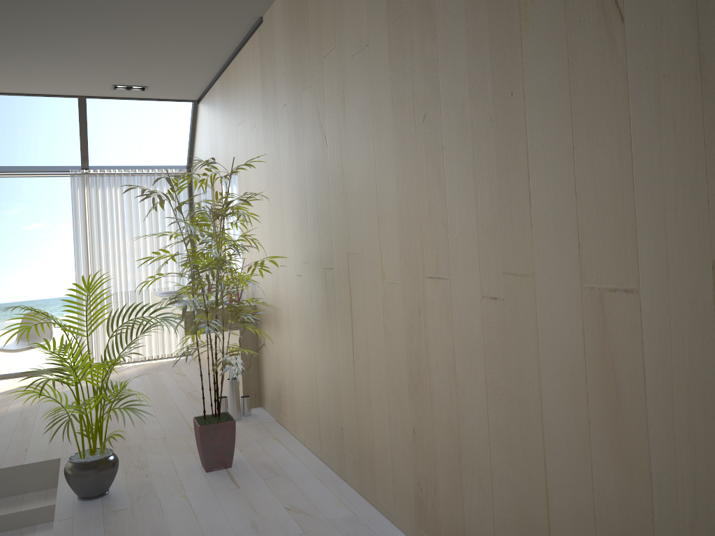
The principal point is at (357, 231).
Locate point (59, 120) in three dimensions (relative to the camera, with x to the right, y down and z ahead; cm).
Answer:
(-763, -283, 1583)

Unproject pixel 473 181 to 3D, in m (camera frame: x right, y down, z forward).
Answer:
(0.38, -0.16, 2.01)

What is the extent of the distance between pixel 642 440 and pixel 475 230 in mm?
806

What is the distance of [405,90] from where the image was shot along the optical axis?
94.6 inches

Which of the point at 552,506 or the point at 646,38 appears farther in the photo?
the point at 552,506

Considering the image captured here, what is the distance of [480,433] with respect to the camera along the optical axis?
80.6 inches

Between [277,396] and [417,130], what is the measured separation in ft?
8.40

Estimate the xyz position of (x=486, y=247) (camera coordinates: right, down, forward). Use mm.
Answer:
(410, 52, 1967)

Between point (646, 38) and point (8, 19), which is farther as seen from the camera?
point (8, 19)

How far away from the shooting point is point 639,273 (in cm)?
143

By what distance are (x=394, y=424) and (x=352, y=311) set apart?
23.2 inches

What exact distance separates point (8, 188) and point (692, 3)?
16.9 metres

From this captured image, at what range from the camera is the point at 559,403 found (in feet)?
5.56

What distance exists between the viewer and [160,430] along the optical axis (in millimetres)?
4217

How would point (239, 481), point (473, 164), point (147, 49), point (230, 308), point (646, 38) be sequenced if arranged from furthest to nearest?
point (147, 49), point (230, 308), point (239, 481), point (473, 164), point (646, 38)

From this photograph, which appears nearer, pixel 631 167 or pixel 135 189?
pixel 631 167

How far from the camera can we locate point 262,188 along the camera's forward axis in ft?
14.2

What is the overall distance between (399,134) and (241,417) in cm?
275

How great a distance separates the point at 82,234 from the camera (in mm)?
6512

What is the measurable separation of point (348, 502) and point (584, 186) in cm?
203

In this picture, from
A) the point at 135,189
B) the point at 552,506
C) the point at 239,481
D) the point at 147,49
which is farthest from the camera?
the point at 135,189

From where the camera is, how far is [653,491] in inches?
56.0

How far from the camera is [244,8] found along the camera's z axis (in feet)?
13.1
